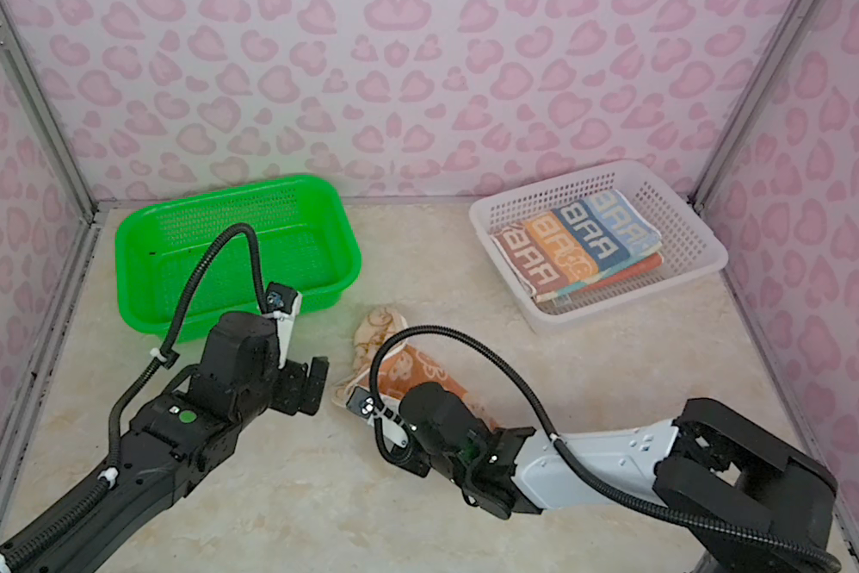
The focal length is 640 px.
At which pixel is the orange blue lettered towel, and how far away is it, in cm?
(601, 239), 109.5 cm
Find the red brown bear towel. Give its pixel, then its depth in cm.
(651, 261), 109.1 cm
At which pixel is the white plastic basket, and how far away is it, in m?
(611, 235), 1.101 m
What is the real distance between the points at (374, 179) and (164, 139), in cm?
39.2
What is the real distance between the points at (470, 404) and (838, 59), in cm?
72.1
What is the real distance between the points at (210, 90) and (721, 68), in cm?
84.3
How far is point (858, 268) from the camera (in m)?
0.899
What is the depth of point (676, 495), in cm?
46.9
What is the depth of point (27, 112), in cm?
106.3
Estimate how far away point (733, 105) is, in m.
1.110
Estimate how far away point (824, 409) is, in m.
0.957
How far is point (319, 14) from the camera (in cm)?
98.8
